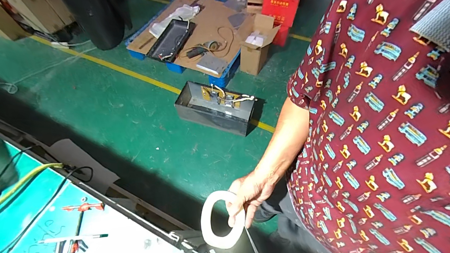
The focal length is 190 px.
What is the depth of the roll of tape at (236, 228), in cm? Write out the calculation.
Edge pixels: (223, 190), (223, 249)
Actual size ≈ 14.7 cm
Apparent size = 249 - 190 = 59 px
Depth = focal length · actual size / apparent size = 190 · 14.7 / 59 = 47.3 cm
